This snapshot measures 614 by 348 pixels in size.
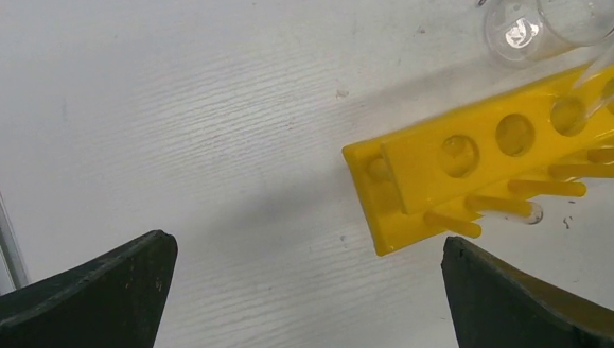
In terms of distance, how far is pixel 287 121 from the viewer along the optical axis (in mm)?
309

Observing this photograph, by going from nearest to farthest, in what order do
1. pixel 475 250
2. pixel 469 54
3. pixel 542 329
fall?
pixel 542 329 → pixel 475 250 → pixel 469 54

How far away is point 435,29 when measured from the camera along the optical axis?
318mm

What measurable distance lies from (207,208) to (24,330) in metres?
0.229

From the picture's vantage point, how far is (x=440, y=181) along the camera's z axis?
227mm

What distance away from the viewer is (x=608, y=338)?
65mm

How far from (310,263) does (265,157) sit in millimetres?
78

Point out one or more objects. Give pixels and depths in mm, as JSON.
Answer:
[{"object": "rack", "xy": [523, 159], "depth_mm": 231}]

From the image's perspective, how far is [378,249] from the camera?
0.314m

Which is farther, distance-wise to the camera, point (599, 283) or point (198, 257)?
point (599, 283)

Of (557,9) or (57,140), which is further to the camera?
(557,9)

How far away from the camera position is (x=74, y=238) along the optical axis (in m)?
0.297

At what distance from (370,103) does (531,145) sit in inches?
4.52

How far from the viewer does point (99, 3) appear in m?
0.297

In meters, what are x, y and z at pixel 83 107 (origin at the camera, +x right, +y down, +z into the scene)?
(-0.142, -0.042, 0.297)

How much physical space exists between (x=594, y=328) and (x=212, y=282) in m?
0.263

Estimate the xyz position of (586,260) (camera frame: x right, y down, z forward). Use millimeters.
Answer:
(210, 65, 332)

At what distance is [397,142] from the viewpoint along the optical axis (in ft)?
0.740
